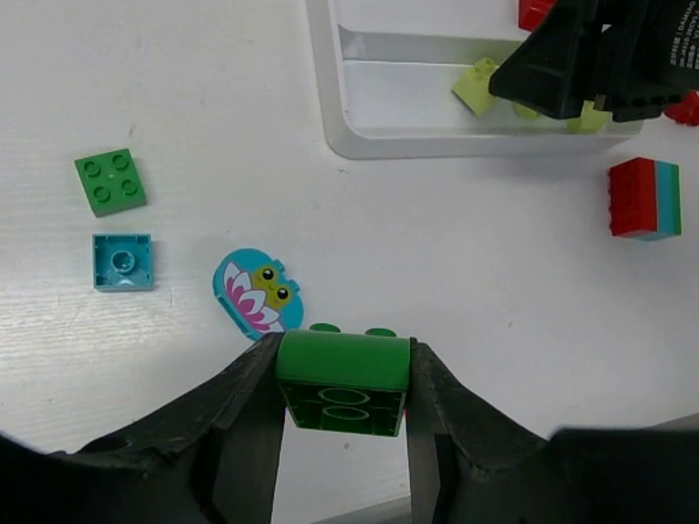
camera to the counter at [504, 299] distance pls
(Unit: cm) approximately 41.9 cm
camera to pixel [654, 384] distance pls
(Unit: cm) approximately 45.9 cm
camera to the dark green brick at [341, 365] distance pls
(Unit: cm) approximately 12.6 cm
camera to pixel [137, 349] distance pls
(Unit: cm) approximately 32.9 cm
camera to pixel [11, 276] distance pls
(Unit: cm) approximately 31.4 cm
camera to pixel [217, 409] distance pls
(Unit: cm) approximately 9.0 cm
